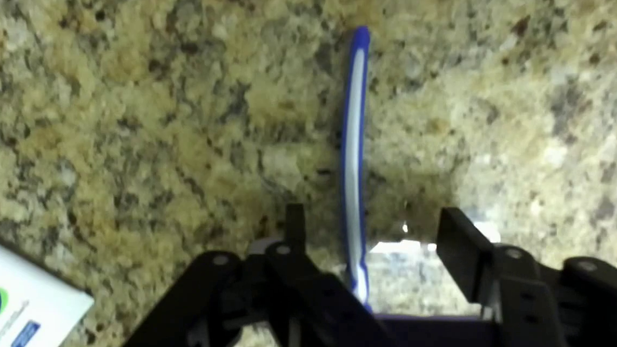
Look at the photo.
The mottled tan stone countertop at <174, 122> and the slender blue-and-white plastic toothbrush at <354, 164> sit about 0.080 meters from each other.
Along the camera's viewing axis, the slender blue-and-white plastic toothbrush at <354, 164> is 0.167 meters out.
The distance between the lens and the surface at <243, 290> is 0.112 meters.
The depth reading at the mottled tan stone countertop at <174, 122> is 0.173 meters.
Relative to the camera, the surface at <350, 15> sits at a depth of 0.166 meters.
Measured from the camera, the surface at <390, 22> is 0.166 meters away.
